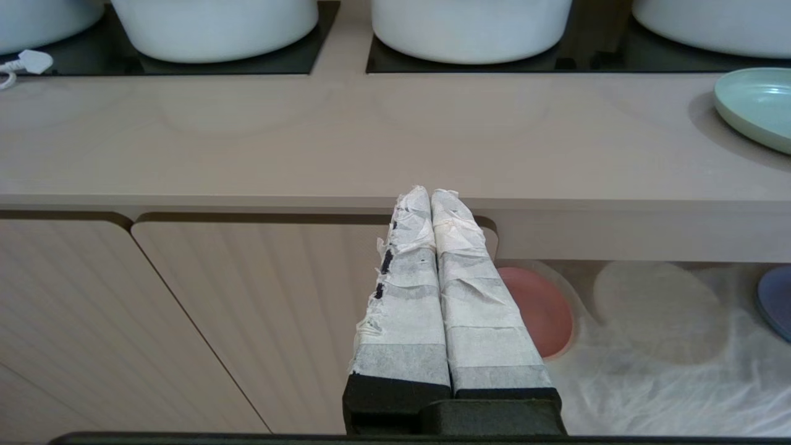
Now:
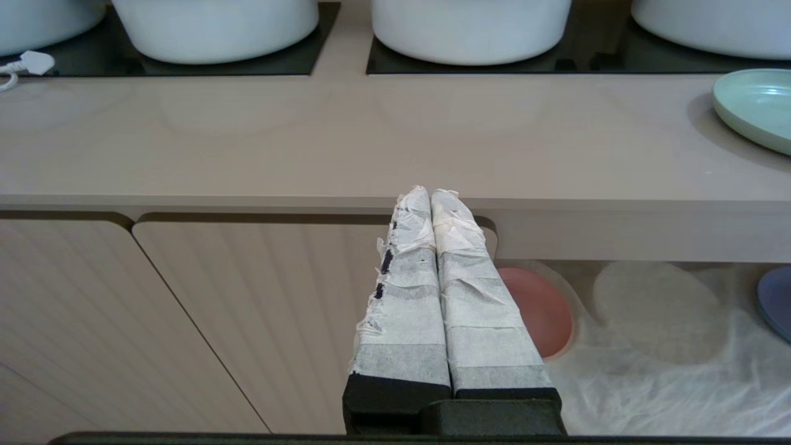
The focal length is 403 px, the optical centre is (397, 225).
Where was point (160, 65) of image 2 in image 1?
[159, 64]
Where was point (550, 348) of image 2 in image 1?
[550, 348]
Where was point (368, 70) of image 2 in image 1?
[368, 69]
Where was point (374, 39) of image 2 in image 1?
[374, 38]
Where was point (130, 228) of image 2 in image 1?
[128, 228]
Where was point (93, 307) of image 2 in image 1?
[92, 307]
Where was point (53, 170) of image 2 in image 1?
[51, 170]
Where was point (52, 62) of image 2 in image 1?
[50, 61]
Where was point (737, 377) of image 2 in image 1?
[737, 377]
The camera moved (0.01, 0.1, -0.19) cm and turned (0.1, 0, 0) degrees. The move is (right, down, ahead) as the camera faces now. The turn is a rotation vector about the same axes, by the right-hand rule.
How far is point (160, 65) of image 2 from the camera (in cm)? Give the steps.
Same point in image 1: (159, 64)
Lens distortion: small
With the camera's turn undone = (159, 64) rotated by (-0.1, 0, 0) degrees = (159, 65)
Disparity in x = 159 - 160 = -1 px, too small to triangulate
Estimated depth ≈ 63.0 cm
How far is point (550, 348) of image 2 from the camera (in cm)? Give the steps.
Same point in image 1: (550, 348)
Lens distortion: small
With the camera's turn undone = (550, 348) rotated by (-0.1, 0, 0) degrees = (550, 349)
Disparity in y = 349 - 348 = 1 px, too small to triangulate
Estimated depth ≈ 71.3 cm
